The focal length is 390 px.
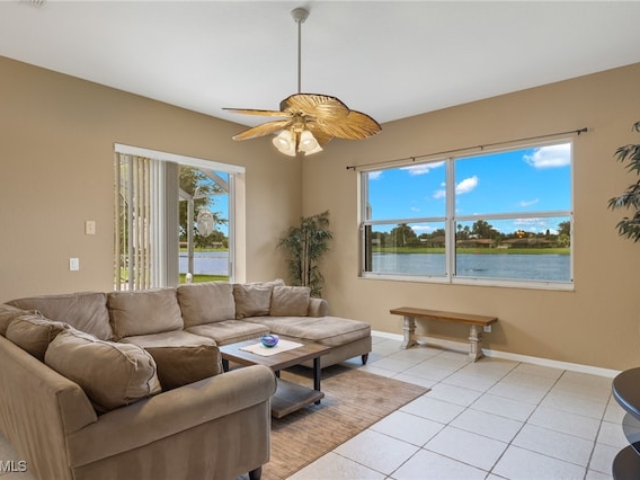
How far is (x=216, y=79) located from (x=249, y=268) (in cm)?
256

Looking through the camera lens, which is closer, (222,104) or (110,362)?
(110,362)

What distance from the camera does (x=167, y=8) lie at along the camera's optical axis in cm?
269

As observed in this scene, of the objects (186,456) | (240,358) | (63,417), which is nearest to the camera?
(63,417)

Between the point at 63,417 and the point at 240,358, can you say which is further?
the point at 240,358

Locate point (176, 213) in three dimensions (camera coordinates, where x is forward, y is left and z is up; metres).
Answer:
(4.70, 1.75, 0.32)

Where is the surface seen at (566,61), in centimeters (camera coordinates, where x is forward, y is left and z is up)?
(359, -223, 162)

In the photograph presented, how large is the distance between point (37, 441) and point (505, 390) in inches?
132

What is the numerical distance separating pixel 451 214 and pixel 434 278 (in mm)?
834

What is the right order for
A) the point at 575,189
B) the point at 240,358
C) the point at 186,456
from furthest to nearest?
the point at 575,189, the point at 240,358, the point at 186,456

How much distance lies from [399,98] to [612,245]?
8.49ft

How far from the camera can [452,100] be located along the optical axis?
454 centimetres

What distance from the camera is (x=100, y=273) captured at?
3972 mm

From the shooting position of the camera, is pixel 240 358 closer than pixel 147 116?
Yes

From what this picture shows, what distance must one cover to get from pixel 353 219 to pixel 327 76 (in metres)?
2.29

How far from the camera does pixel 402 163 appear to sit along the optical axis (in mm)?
5211

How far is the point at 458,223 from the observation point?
4.84m

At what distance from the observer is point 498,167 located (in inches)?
180

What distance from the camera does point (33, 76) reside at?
349 cm

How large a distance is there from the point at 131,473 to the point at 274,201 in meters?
4.52

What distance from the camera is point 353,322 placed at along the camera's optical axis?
4.11m

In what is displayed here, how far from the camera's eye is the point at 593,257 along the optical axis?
3.87 metres

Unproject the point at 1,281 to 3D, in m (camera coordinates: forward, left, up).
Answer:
(3.32, 2.77, -0.36)
